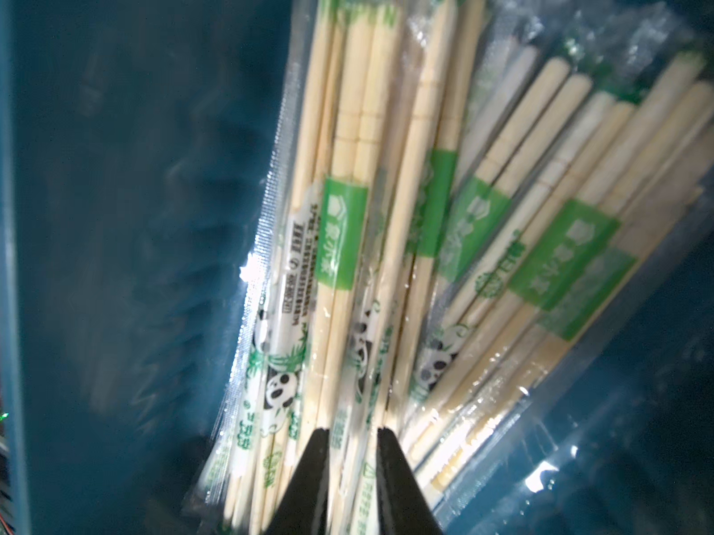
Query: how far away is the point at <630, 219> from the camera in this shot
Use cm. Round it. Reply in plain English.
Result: Estimated at 7 cm.
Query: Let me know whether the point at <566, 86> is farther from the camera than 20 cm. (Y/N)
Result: N
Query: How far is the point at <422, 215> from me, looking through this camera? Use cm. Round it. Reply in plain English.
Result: 8 cm, roughly.
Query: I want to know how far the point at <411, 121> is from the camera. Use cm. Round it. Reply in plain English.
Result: It's about 7 cm away.
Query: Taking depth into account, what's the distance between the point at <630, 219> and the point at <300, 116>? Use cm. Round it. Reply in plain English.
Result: Roughly 9 cm.
